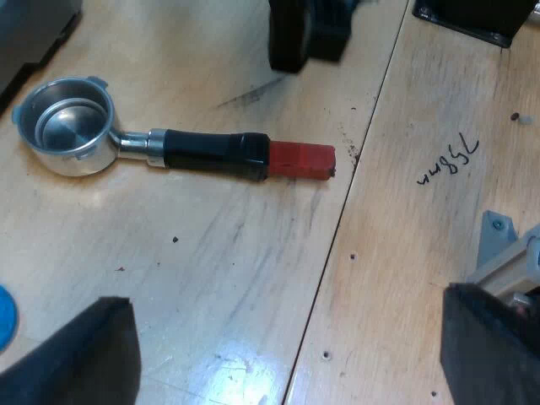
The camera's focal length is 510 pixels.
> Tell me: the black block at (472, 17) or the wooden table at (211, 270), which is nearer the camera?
the wooden table
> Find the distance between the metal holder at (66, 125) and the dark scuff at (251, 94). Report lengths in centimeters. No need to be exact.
14 cm
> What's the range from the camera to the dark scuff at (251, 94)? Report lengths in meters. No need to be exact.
0.41 m
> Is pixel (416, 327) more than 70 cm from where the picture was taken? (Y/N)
N
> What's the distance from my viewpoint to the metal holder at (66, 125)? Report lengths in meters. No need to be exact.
0.35 m
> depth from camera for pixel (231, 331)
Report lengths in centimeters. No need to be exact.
32 cm
